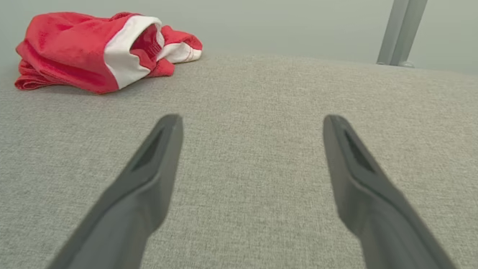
<question>Whats the length of the garment at [87, 52]</question>
<answer>0.186m.</answer>
<question>Could you tell me the width of the garment at [87, 52]?</question>
<answer>0.072m.</answer>
<question>How far is the garment at [87, 52] from me, looking through this camera?</question>
<answer>0.308m.</answer>
